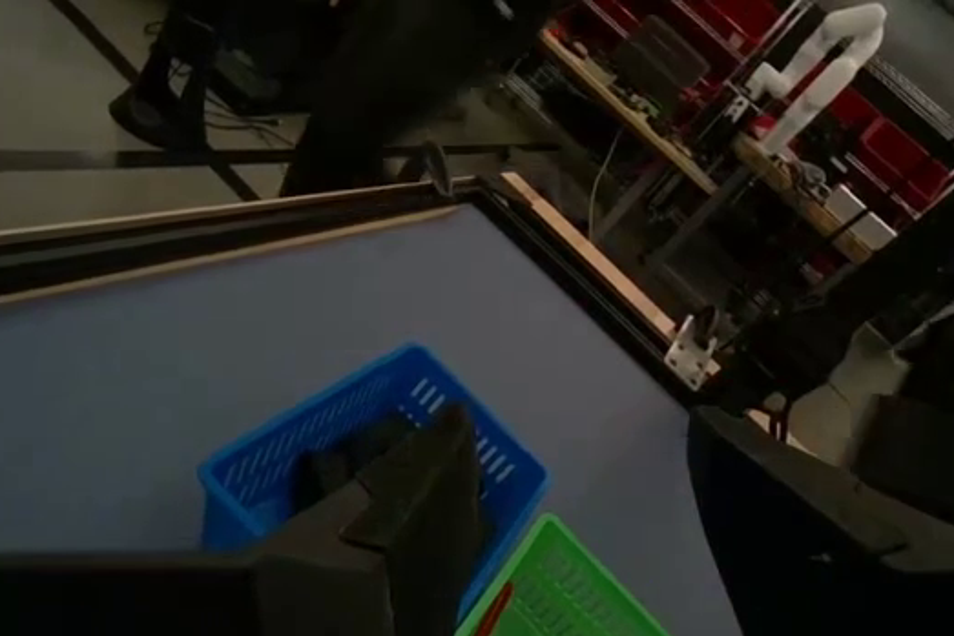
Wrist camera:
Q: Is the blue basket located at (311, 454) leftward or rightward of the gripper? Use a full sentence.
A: The lateral correction needed for the blue basket located at (311, 454) is to the left.
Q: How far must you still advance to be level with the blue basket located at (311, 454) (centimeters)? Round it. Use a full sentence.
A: The approach-axis offset between the TCP and the blue basket located at (311, 454) is 15 cm.
